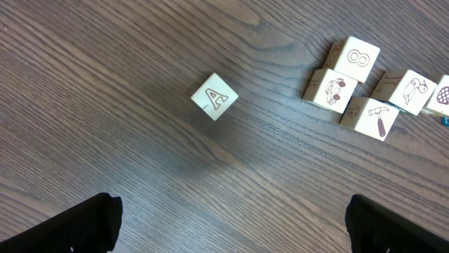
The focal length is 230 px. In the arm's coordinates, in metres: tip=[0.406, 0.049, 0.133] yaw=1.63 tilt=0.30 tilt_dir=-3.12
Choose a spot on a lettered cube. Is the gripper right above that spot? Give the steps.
Lettered cube: pixel (404, 88)
Where the gripper would land: (222, 139)
Offset right in the picture: about 0.155 m
Offset up in the picture: about 0.052 m
Picture right, in the arm's axes = (cos(yaw), sin(yaw)) = (cos(1.63), sin(1.63)) = (-0.059, 0.998)
Picture up, in the arm's axes = (-sin(yaw), cos(yaw)) = (-0.998, -0.059)
Move = offset right * picture right + offset up * picture up = 0.155 * (-0.059, 0.998) + 0.052 * (-0.998, -0.059) = (-0.061, 0.152) m
New position = tip + move = (0.406, 0.049) + (-0.061, 0.152) = (0.345, 0.201) m
Length of the move = sqrt((-0.061)^2 + 0.152^2) = 0.164 m
Lined up (within 0.02 m)? 0.164 >= 0.02, so no
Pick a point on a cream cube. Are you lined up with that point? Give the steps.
Cream cube: pixel (331, 88)
Where the gripper would land: (222, 139)
Offset right in the picture: about 0.092 m
Offset up in the picture: about 0.052 m
Picture right, in the arm's axes = (cos(yaw), sin(yaw)) = (cos(1.63), sin(1.63)) = (-0.059, 0.998)
Picture up, in the arm's axes = (-sin(yaw), cos(yaw)) = (-0.998, -0.059)
Move = offset right * picture right + offset up * picture up = 0.092 * (-0.059, 0.998) + 0.052 * (-0.998, -0.059) = (-0.057, 0.089) m
New position = tip + move = (0.406, 0.049) + (-0.057, 0.089) = (0.349, 0.138) m
Length of the move = sqrt((-0.057)^2 + 0.089^2) = 0.106 m
Lined up (within 0.02 m)? 0.106 >= 0.02, so no
